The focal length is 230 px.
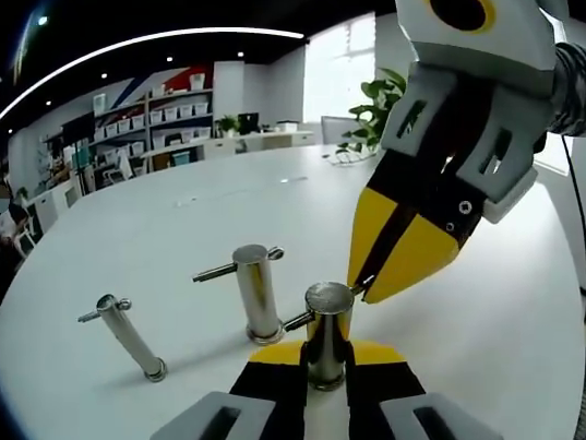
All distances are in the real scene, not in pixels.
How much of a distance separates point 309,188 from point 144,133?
493.4 cm

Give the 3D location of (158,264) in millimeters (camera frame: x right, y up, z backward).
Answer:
(-152, -46, -225)

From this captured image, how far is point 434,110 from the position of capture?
0.282 feet

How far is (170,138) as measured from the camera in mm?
4174

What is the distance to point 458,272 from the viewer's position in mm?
188

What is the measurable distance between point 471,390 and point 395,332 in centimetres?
7.1

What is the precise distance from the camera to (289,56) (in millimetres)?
4202

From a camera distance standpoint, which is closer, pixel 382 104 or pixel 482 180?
pixel 482 180

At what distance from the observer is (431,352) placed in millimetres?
113

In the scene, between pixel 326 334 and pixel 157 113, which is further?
pixel 157 113

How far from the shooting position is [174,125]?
4.14 metres

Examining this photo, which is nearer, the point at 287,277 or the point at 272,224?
the point at 287,277

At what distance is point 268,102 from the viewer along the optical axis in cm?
525.4

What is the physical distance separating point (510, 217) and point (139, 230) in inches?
27.25

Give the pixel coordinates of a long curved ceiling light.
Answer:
[143, 39]

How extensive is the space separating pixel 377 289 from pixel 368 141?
2.189ft

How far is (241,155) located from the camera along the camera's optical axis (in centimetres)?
98.2

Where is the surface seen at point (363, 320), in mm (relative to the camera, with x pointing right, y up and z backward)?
(50, -72, -149)
